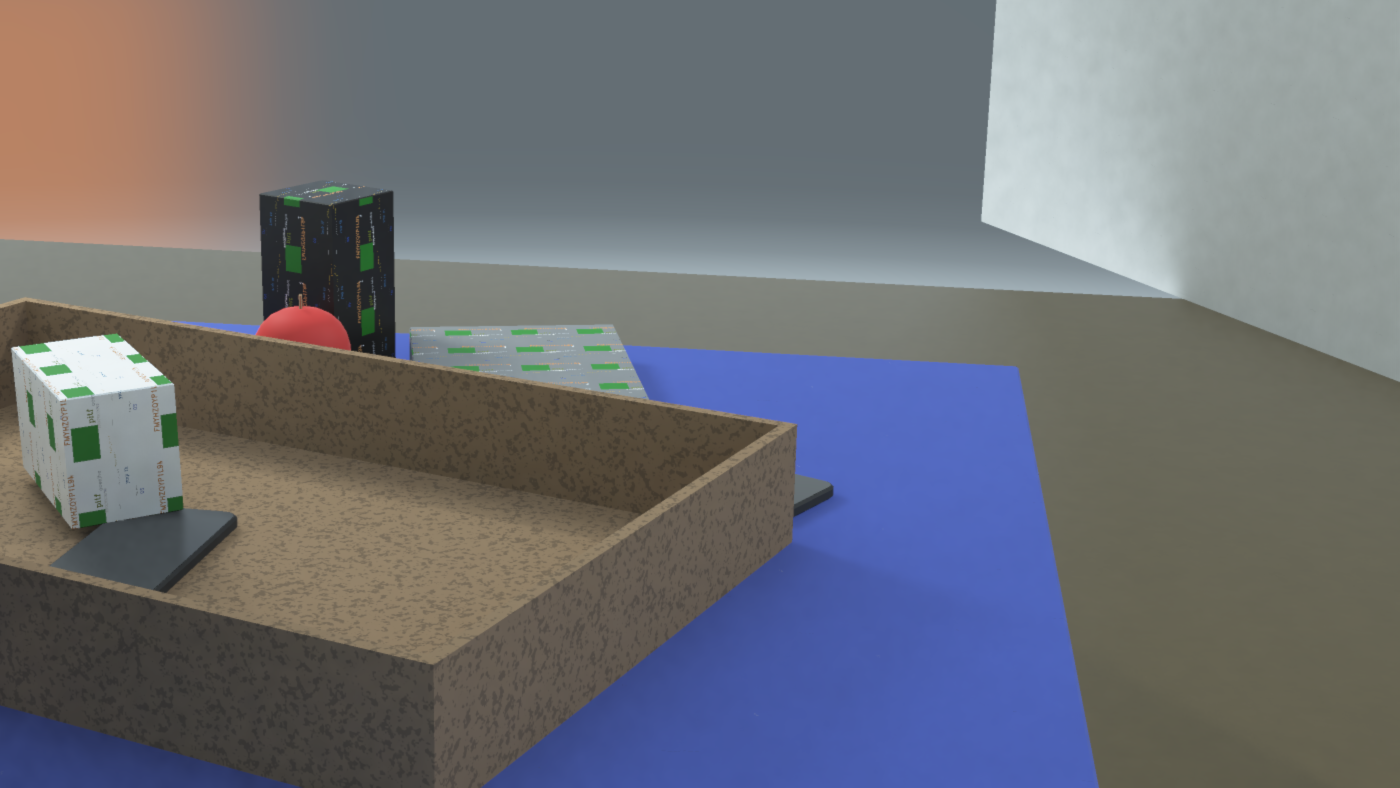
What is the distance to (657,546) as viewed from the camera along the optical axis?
1.048 meters

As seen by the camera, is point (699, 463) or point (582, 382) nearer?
point (699, 463)

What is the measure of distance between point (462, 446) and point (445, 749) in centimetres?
44.6

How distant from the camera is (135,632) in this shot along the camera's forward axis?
928 mm

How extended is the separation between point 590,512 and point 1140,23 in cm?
488.3

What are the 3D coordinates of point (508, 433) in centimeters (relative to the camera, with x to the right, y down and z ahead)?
(-12.2, 2.5, 128.7)

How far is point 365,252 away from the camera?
152.6 centimetres

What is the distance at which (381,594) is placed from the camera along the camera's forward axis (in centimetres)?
112.0

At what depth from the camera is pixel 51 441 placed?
1196mm

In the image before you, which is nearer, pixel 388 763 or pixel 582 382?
pixel 388 763

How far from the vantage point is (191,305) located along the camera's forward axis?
5335 mm

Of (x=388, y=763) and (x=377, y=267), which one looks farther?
(x=377, y=267)

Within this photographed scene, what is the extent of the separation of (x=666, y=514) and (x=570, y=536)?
17.6cm

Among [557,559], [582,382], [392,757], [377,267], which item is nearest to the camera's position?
[392,757]

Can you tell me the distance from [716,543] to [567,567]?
166mm

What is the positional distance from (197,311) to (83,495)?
4.213 meters

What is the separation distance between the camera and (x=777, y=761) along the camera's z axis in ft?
3.101

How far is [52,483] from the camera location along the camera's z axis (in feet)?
3.978

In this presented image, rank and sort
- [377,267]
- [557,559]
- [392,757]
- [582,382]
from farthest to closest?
[377,267] → [582,382] → [557,559] → [392,757]

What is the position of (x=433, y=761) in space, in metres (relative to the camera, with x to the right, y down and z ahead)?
(-0.115, 0.158, 0.870)

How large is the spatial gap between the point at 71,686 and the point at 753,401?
26.18 inches

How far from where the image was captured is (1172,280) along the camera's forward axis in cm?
577.5

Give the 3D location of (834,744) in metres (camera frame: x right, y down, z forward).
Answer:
(0.064, 0.167, 0.964)
